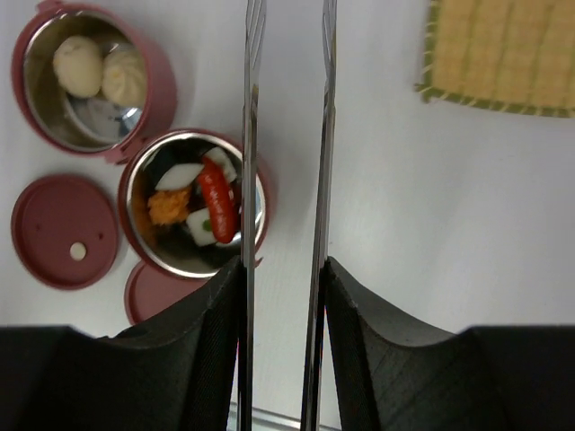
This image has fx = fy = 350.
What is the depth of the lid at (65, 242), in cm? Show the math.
Actual size ≈ 14.4 cm
Endpoints: (65, 174), (65, 289)
Size in the image = 289 − 174 = 115 px
Depth = focal length × actual size ÷ size in the image = 350 × 14.4 ÷ 115 = 43.8 cm
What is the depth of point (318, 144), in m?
0.389
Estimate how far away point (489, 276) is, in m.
0.398
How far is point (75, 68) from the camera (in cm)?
34.3
